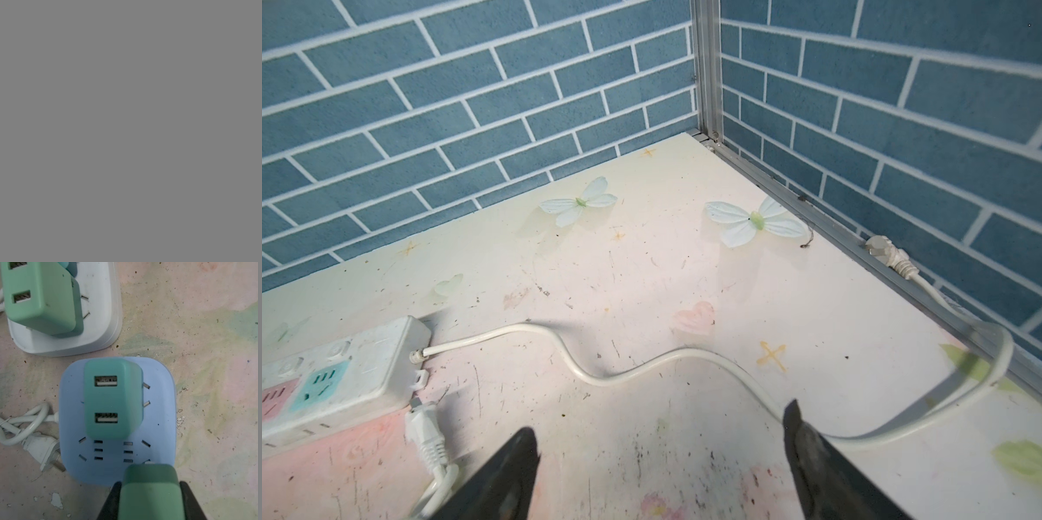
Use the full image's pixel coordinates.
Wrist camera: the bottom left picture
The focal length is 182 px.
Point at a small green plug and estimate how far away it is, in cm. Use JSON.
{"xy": [150, 510], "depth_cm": 6.7}
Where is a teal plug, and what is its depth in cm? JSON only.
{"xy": [110, 401], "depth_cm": 9.2}
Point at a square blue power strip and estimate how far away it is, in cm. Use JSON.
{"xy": [160, 432], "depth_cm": 13.4}
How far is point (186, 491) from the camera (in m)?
0.083
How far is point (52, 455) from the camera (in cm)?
17.3
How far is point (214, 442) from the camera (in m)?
0.158
